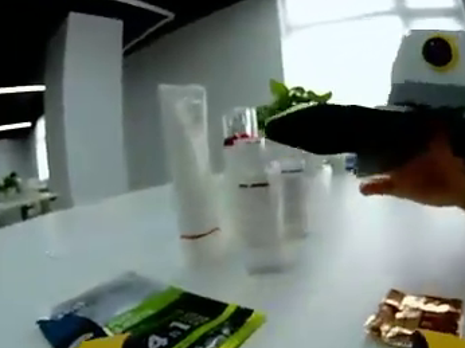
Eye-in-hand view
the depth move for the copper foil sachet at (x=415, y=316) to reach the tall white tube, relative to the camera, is farther
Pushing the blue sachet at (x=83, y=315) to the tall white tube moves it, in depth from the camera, farther
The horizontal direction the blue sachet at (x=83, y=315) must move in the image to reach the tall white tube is right.
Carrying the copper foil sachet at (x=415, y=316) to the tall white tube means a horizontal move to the left in the frame.
